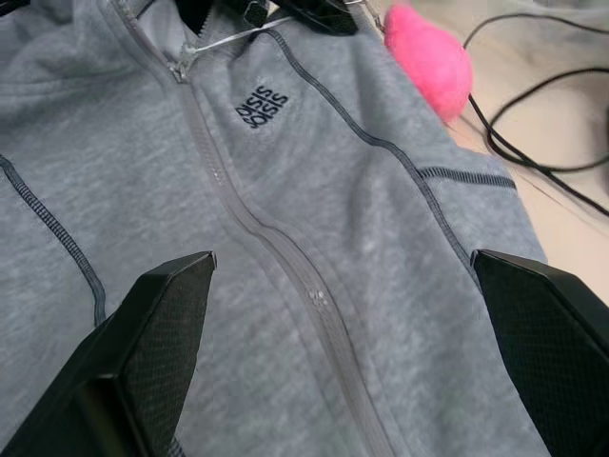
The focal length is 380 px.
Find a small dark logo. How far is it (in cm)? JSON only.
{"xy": [260, 107], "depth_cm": 24.7}
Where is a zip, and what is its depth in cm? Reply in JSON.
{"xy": [275, 248], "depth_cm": 19.2}
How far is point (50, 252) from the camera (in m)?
0.20
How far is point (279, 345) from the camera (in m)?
0.16
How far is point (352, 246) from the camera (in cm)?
18.6
